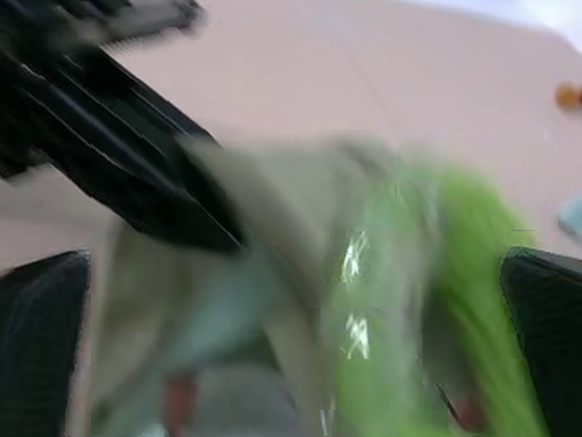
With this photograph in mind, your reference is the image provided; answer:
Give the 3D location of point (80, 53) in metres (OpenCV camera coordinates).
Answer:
(-0.057, -0.045, 0.166)

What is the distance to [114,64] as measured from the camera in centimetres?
16.9

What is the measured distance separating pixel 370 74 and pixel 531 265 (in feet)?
1.585

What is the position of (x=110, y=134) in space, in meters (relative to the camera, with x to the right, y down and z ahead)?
(-0.045, -0.021, 0.156)

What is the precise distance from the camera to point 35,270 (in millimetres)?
86

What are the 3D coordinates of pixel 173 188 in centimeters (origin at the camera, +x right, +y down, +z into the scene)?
(-2.8, -0.7, 14.9)

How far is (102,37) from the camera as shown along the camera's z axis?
17.1 centimetres

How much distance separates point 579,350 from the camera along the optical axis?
0.271 ft

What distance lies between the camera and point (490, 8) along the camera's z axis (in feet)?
2.743

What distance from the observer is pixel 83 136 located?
0.158m

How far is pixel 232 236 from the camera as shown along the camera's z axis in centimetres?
15.0

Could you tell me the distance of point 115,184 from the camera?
0.158 meters

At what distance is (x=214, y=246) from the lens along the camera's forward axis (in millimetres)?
154
